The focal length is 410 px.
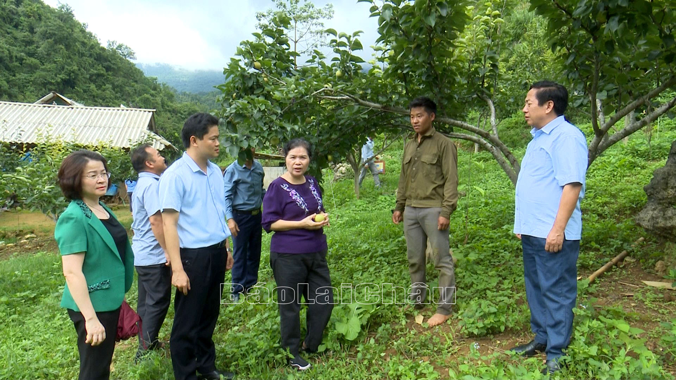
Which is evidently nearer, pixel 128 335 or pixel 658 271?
pixel 128 335

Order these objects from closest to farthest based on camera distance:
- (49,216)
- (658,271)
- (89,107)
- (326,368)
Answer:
(326,368) → (658,271) → (49,216) → (89,107)

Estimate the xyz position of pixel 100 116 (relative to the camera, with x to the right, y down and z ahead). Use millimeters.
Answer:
(-10009, -3104, 17344)

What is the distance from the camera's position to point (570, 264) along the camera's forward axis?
2523 millimetres

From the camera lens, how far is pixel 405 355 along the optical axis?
3.04 metres

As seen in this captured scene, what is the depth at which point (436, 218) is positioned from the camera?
3381 mm

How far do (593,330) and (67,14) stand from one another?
42685mm

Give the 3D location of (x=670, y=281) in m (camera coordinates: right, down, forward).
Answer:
(2.91, 0.80, 3.61)

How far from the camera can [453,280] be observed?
3477 mm

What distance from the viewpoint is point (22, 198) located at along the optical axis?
7.89 m

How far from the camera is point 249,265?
4.75 meters

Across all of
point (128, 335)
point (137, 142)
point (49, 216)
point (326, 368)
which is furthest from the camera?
point (137, 142)

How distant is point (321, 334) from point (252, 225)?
1.81 m

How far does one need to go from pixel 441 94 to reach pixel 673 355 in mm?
2878

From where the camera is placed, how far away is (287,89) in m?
3.60

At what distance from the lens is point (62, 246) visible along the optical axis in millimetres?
2092

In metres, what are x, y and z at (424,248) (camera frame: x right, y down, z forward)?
(0.76, 0.51, 3.59)

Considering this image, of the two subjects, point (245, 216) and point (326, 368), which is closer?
point (326, 368)

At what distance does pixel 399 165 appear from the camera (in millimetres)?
14992

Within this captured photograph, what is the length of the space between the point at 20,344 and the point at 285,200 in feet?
9.76

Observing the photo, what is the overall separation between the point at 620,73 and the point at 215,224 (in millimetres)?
3590

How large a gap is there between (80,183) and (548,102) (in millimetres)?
2821

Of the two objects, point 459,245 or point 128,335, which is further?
point 459,245
